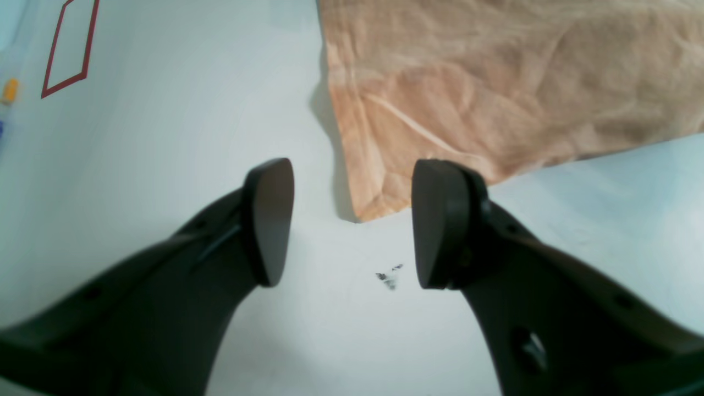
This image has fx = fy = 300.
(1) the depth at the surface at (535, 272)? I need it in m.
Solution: 0.066 m
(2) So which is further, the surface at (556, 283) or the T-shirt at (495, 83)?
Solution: The T-shirt at (495, 83)
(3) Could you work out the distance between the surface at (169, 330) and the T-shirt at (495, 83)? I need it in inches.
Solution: 8.3 in
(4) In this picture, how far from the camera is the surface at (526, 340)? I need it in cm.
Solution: 7.0 cm
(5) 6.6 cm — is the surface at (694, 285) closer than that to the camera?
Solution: No
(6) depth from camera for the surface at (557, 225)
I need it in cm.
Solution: 17.2 cm
